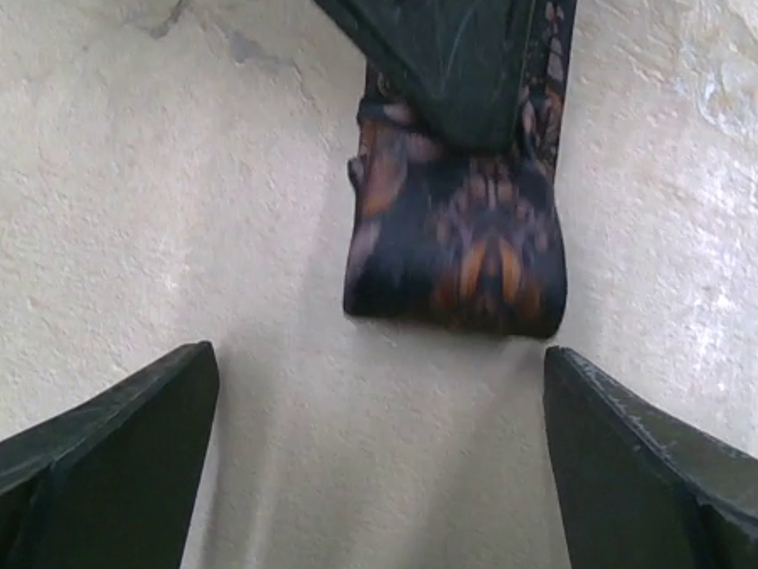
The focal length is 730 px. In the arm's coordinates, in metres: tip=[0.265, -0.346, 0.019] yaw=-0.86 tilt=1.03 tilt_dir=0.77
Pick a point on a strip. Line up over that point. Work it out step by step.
Strip: pixel (455, 266)
Going straight down, the gripper lands at: (382, 364)
Offset right in the image ~ 0.016 m
Offset up in the image ~ 0.017 m
Image right, in the arm's axes = (cos(yaw), sin(yaw)) = (cos(-0.86), sin(-0.86)) = (0.652, -0.758)
Image up, in the arm's axes = (-sin(yaw), cos(yaw)) = (0.758, 0.652)
Move = offset right * image right + offset up * image up = 0.016 * (0.652, -0.758) + 0.017 * (0.758, 0.652) = (0.023, -0.001) m
Target = tip + move = (0.265, -0.346) + (0.023, -0.001) = (0.288, -0.347) m
Distance to move = sqrt(0.023**2 + (-0.001)**2) = 0.023 m
Lined up before the move (within 0.02 m)? 0.023 >= 0.02, so no
